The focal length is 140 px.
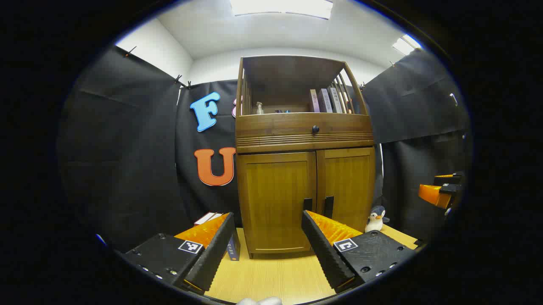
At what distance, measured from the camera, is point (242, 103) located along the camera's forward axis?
0.536 metres

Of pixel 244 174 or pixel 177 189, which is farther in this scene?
pixel 177 189

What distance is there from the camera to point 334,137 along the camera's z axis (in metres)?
0.431

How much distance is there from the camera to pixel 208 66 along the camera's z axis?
99.3cm

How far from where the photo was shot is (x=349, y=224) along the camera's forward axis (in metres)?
0.424

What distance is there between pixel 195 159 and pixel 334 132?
0.878 meters

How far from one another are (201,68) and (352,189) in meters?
1.620

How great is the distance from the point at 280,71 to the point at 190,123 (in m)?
0.746

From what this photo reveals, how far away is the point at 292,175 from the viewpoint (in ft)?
1.416

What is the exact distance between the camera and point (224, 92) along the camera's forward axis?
0.900 m

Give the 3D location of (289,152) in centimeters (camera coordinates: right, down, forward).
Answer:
(6.6, -0.8, 43.4)

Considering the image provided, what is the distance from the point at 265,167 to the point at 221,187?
0.581 meters

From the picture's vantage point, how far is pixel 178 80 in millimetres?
766

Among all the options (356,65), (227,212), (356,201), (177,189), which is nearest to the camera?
(356,201)

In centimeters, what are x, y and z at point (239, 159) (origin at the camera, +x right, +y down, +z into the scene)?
(-9.9, 2.0, 43.4)

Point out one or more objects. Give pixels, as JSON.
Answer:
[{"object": "pale tabletop", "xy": [271, 275]}]

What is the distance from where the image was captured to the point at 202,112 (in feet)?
2.892

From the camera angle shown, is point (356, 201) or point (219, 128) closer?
point (356, 201)
